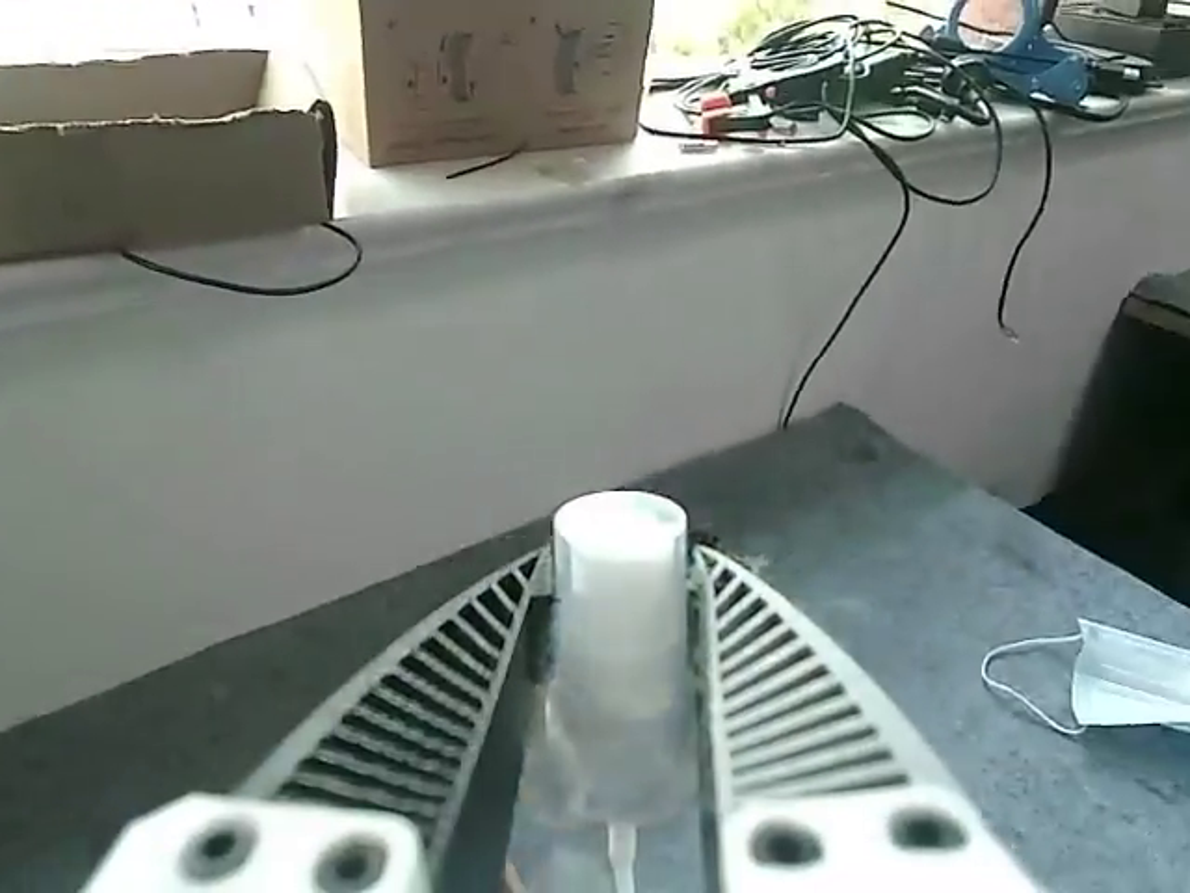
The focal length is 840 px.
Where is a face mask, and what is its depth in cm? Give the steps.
Location: (1129, 679)
Edge pixels: (1085, 620), (1085, 726)
Size in pixels = 726 - 620 = 106 px
Actual size ~ 6.6 cm
Distance from the camera = focal length * actual size / size in pixels = 840 * 6.6 / 106 = 52.3 cm
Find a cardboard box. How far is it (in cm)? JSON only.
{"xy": [183, 147], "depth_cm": 32.9}
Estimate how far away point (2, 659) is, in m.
0.445
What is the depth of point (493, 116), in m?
0.498
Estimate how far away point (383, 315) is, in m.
0.479
